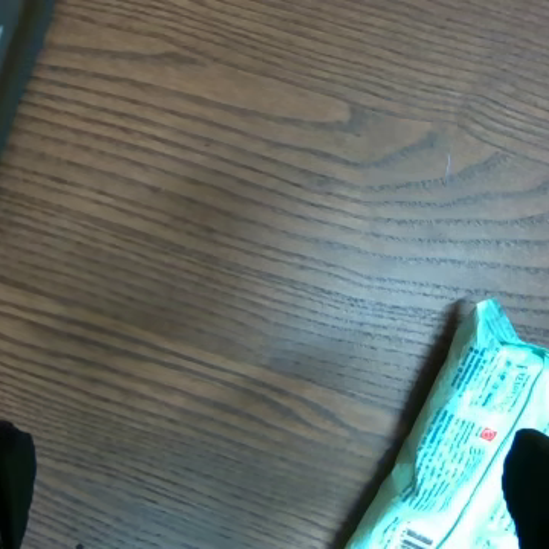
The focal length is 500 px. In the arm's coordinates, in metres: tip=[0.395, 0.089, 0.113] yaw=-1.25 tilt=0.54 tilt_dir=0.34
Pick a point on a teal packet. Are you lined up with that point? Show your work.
Teal packet: at (511, 388)
Going straight down, the gripper lands at: (265, 376)
Offset right in the image ~ 0.091 m
Offset up in the image ~ 0.000 m
Image right, in the arm's axes = (cos(yaw), sin(yaw)) = (cos(-1.25), sin(-1.25)) = (0.315, -0.949)
Image up, in the arm's axes = (-sin(yaw), cos(yaw)) = (0.949, 0.315)
Move = offset right * image right + offset up * image up = 0.091 * (0.315, -0.949) + 0.000 * (0.949, 0.315) = (0.029, -0.086) m
Target = tip + move = (0.395, 0.089) + (0.029, -0.086) = (0.424, 0.003) m
Length of the move = sqrt(0.029**2 + (-0.086)**2) = 0.091 m
Lined up (within 0.02 m)? 0.091 >= 0.02, so no
